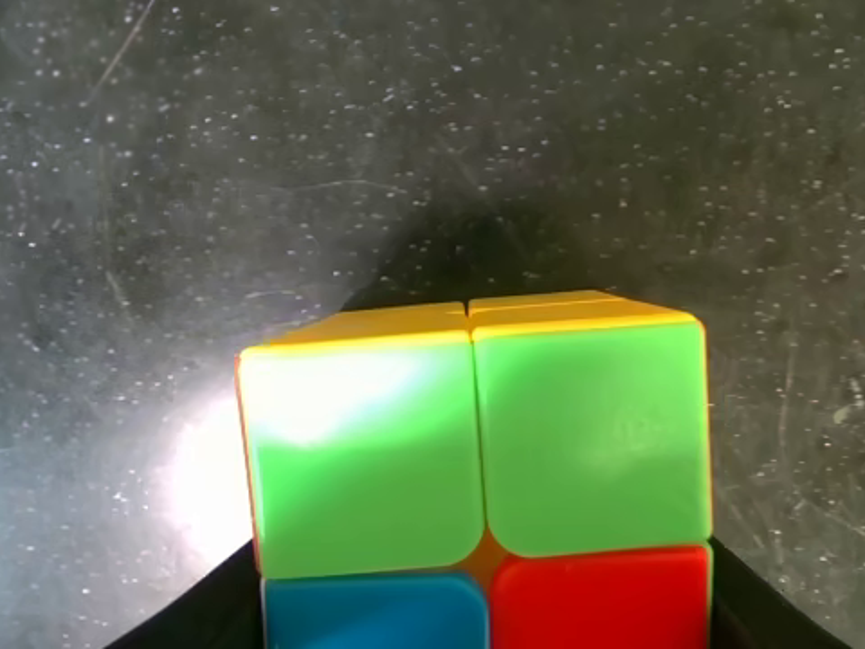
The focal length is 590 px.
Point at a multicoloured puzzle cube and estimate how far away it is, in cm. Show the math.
Pixel: (480, 438)
Opposite edges: (249, 470), (709, 470)
Size in pixels = 709 - 249 = 460 px
Real size ≈ 5.5 cm
Distance from the camera = focal length * real size / size in pixels = 590 * 5.5 / 460 = 7.1 cm
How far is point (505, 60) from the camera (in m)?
0.103
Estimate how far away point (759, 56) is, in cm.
10.5
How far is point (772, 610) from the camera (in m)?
0.068
